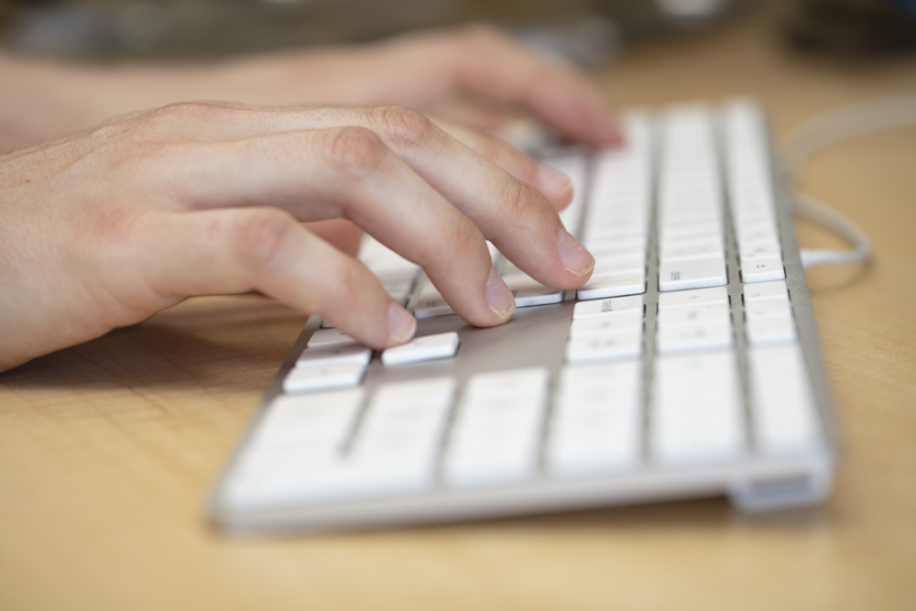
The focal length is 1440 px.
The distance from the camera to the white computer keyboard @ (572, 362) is 29.2 centimetres.
